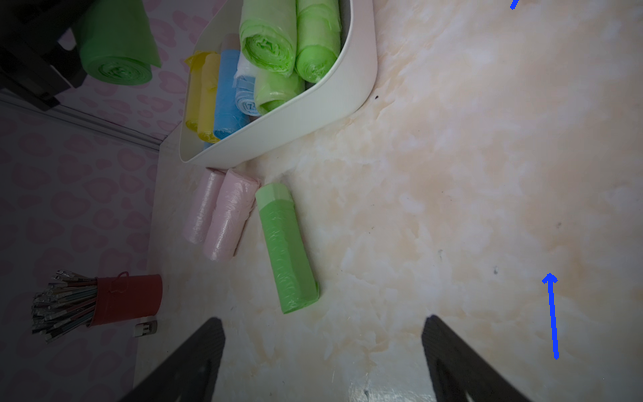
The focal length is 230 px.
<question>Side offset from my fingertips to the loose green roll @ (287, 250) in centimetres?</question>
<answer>left: 3.8</answer>
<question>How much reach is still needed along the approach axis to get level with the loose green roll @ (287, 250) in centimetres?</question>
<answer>14.8</answer>
